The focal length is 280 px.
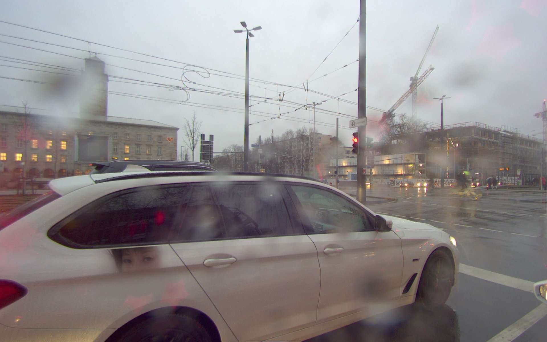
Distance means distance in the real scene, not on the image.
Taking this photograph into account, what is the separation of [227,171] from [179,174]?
38 centimetres

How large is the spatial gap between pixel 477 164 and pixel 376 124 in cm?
5266

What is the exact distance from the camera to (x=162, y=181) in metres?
1.92

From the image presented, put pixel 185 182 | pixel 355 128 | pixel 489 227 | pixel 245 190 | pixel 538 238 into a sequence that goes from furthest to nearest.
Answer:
pixel 355 128 > pixel 489 227 > pixel 538 238 > pixel 245 190 > pixel 185 182

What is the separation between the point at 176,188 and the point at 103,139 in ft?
176

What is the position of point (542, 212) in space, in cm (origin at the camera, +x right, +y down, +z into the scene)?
(1026, 147, 1080)

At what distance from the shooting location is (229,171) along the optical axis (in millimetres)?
2266

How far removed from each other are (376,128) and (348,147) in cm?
169

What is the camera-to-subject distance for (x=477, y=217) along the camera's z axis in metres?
9.45

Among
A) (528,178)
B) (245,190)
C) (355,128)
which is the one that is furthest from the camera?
(528,178)

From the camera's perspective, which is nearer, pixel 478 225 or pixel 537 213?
pixel 478 225

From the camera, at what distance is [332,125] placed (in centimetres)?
1515

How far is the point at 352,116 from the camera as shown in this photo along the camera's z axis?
14881mm

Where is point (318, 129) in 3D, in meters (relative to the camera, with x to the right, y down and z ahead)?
(2.33, -2.27, 15.30)

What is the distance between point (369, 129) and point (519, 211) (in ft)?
22.6

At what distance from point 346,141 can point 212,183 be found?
45.6ft

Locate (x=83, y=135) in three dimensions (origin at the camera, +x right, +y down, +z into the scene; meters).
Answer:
(-31.52, -5.88, 46.04)

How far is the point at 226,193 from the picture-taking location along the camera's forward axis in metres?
2.14

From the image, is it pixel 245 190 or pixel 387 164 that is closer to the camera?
pixel 245 190

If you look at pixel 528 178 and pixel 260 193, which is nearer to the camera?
pixel 260 193

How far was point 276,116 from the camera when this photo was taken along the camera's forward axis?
2324cm

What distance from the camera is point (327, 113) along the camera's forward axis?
15.0 meters

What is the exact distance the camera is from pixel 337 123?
49.7 feet
